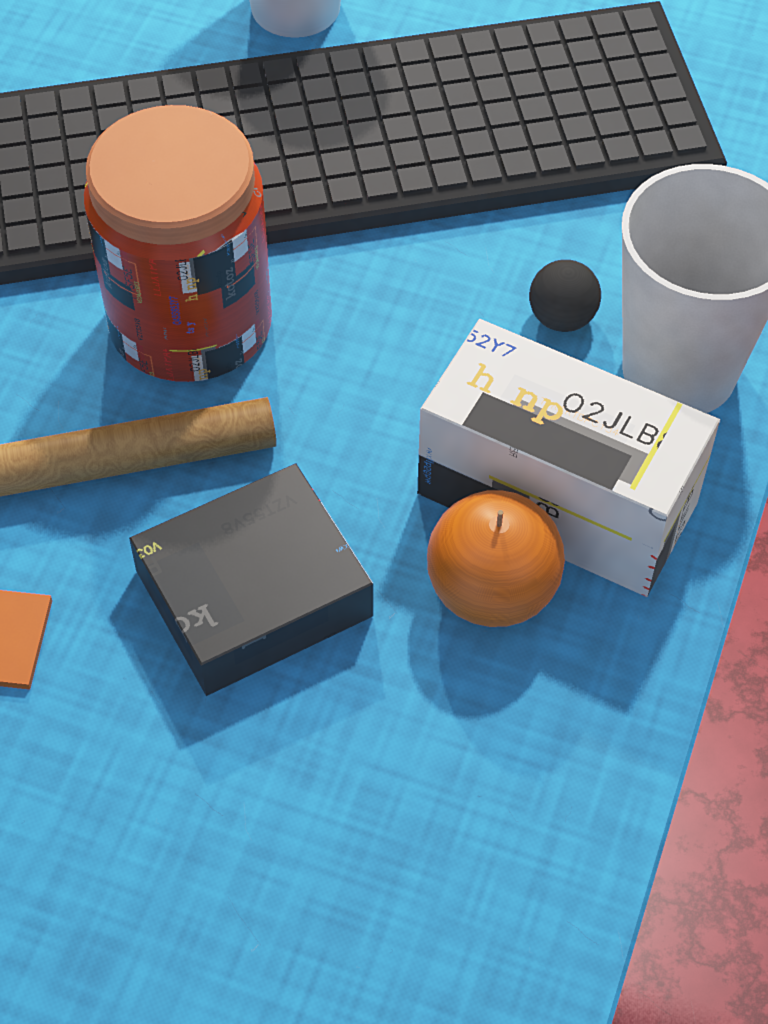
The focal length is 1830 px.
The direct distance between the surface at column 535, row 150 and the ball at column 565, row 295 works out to 12 cm.
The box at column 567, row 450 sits 82 cm from the camera.
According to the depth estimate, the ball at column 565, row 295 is 91 cm from the camera.
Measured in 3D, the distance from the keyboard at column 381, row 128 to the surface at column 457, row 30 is 9 cm.
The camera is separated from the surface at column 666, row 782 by 80 cm.
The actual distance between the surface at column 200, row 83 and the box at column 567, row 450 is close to 34 cm.
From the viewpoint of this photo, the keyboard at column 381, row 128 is 100 cm away.
